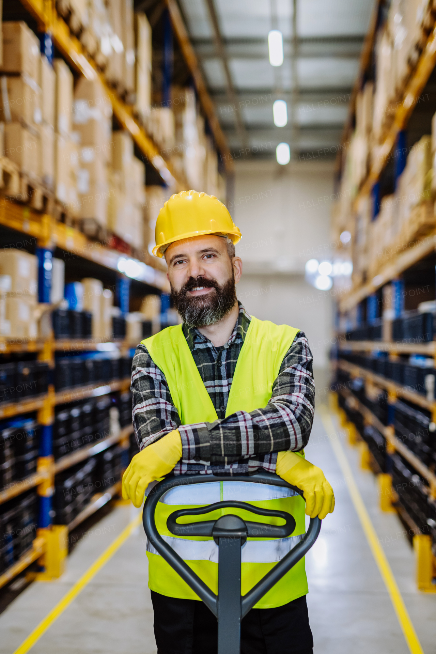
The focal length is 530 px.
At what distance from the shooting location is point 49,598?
12.2 ft

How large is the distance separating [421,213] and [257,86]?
9.18 m

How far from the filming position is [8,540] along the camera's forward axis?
136 inches

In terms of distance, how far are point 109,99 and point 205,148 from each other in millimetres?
6370

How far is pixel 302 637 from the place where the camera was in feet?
6.03

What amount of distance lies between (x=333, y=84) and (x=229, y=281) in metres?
11.1

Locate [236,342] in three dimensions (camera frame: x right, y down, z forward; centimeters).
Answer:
(7, 6, 204)

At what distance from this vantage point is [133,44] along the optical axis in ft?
21.3

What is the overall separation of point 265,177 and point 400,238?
1177cm

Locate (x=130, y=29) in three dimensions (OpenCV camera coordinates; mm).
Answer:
(-969, -3297, 5855)

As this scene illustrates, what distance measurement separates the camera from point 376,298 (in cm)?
832

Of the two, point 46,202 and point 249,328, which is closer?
point 249,328

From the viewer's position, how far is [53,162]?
4.02 metres

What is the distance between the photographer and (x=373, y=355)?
25.3 feet

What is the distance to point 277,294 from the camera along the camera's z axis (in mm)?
15742

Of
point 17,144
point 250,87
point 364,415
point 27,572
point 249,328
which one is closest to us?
point 249,328

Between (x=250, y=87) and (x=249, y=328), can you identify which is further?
(x=250, y=87)

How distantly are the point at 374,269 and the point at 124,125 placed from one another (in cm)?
357

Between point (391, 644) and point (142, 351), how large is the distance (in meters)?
2.54

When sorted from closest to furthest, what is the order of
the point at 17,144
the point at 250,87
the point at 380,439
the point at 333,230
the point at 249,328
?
1. the point at 249,328
2. the point at 17,144
3. the point at 380,439
4. the point at 250,87
5. the point at 333,230

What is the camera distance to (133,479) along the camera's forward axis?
1.63 m

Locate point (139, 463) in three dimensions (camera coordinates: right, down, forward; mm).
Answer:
(-243, 422, 1629)
